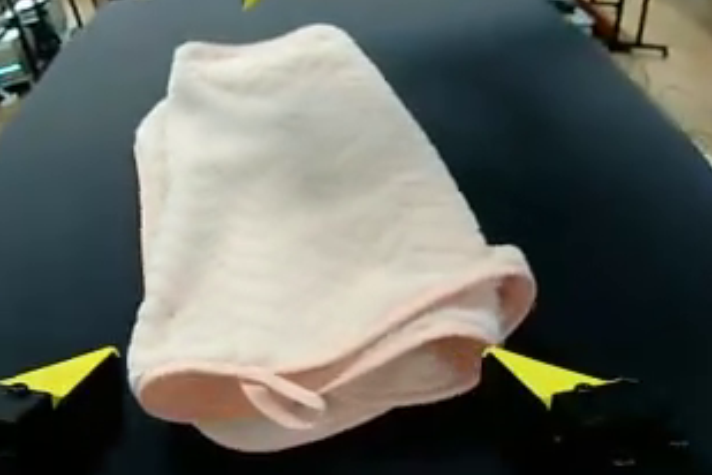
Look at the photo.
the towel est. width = 177 millimeters
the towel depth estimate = 259 millimeters
